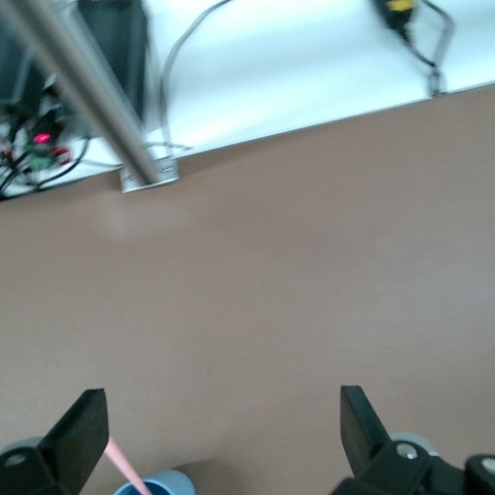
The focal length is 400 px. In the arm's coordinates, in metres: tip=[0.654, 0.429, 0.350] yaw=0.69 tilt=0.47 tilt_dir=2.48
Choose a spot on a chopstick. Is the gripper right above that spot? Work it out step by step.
Chopstick: pixel (120, 462)
Where the gripper would land: (273, 391)
Gap right in the picture ≈ -0.137 m
Gap up in the picture ≈ -0.061 m
Picture right, in the arm's axes = (cos(yaw), sin(yaw)) = (cos(0.69), sin(0.69)) = (0.771, 0.637)
Picture up, in the arm's axes = (-sin(yaw), cos(yaw)) = (-0.637, 0.771)
Move = gap right × picture right + gap up × picture up = -0.137 × (0.771, 0.637) + (-0.061) × (-0.637, 0.771) = (-0.067, -0.134) m
Goal = tip + move = (0.654, 0.429) + (-0.067, -0.134) = (0.587, 0.295) m
Length of the move = √((-0.067)² + (-0.134)²) = 0.150 m
Lined up (within 0.02 m)? 0.150 ≥ 0.02, so no
